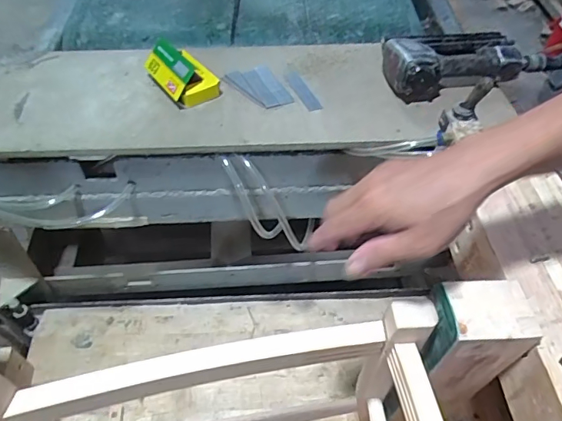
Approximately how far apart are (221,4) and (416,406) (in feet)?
3.056

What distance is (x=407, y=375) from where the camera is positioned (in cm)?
46.9

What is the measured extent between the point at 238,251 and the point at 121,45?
521 mm

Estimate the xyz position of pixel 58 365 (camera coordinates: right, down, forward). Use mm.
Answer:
(-412, 287, 841)

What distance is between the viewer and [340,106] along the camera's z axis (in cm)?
72.0

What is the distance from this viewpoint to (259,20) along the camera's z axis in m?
1.026

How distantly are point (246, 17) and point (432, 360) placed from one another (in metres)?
0.817

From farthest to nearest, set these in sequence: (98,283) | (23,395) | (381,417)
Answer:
1. (98,283)
2. (381,417)
3. (23,395)

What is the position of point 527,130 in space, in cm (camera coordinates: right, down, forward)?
(19.9, -6.5, 38.9)

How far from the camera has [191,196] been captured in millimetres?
729

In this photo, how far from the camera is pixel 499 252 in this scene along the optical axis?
20.93 inches

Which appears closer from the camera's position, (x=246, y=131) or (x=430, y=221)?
(x=430, y=221)

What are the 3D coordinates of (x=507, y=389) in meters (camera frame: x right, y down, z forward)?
(0.241, 0.191, 0.512)

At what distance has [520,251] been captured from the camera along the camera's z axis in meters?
0.532

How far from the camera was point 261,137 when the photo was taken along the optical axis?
2.139 ft

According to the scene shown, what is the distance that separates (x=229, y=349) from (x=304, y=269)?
1.609 ft

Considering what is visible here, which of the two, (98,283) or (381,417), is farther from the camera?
(98,283)

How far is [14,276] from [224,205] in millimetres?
447

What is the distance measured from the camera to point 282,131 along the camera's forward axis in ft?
2.181

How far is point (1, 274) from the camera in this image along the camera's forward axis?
0.841 meters

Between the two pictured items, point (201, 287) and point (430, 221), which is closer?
point (430, 221)

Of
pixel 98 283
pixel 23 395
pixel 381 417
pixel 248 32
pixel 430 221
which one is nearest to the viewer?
pixel 430 221

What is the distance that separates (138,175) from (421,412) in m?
0.485
